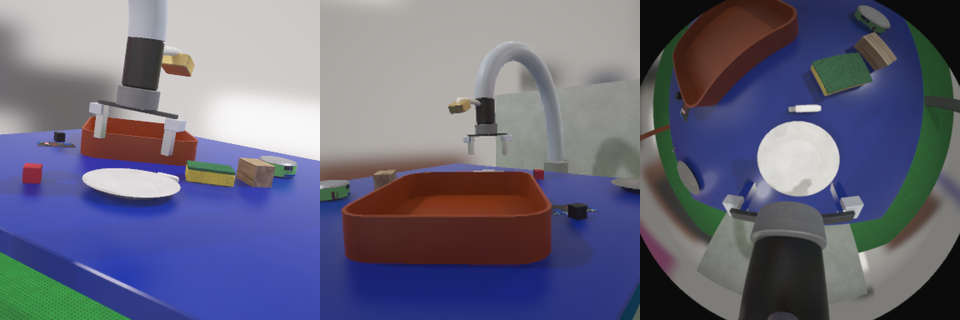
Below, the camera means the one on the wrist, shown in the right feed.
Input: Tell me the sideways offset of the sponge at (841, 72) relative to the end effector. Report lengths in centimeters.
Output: right: 7.2 centimeters
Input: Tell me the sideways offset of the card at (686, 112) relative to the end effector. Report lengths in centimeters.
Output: left: 30.2 centimeters
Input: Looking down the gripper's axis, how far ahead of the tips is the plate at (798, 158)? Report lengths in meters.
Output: 0.068 meters
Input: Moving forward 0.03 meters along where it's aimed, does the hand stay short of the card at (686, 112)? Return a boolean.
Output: true
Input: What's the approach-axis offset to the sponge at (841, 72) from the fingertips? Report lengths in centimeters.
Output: 3.8 centimeters
